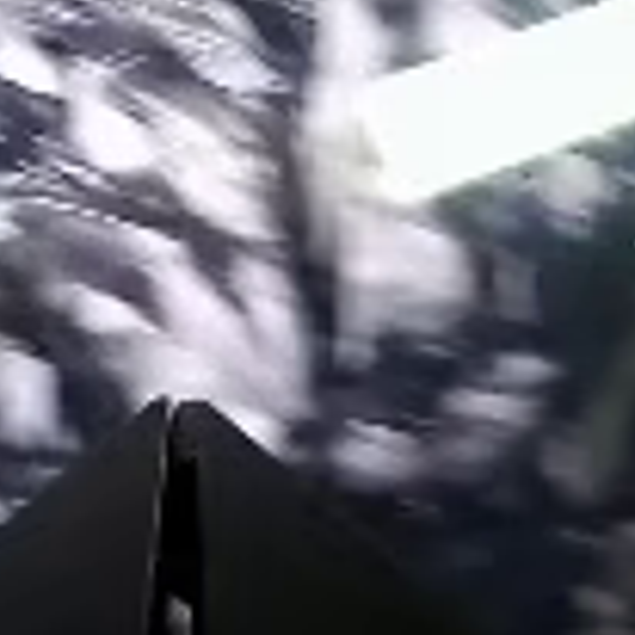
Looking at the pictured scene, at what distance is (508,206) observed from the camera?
1.727 feet

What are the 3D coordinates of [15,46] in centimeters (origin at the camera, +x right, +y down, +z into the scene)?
(-9.0, -8.1, 43.4)

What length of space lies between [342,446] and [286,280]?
5.9cm

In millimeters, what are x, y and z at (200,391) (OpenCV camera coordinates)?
(-37, 24, 475)

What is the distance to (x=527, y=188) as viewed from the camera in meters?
0.530

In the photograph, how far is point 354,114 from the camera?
494mm

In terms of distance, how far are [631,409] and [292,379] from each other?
0.454ft

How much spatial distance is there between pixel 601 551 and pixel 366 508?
9.8 centimetres

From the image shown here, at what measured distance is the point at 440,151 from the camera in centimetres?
51.1

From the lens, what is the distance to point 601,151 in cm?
54.4

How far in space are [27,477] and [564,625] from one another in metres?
0.207

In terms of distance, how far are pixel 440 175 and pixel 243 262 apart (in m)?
0.080

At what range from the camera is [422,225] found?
0.510 metres

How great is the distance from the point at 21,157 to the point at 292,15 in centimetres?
10.4

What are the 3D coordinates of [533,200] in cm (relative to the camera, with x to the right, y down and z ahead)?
(7.6, -4.2, 53.1)

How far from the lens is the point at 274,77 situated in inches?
18.83

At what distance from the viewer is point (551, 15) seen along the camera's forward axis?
0.530 m

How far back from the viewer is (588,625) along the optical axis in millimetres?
550
